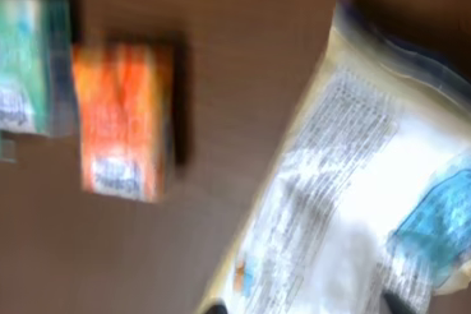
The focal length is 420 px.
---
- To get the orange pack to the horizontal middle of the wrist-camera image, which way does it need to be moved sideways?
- right
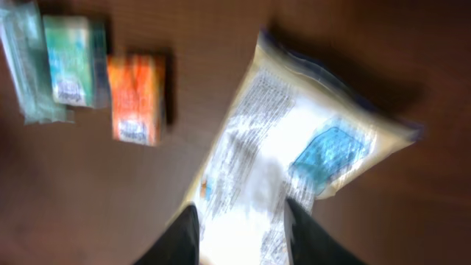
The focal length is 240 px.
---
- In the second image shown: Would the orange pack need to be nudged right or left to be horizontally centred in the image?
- right
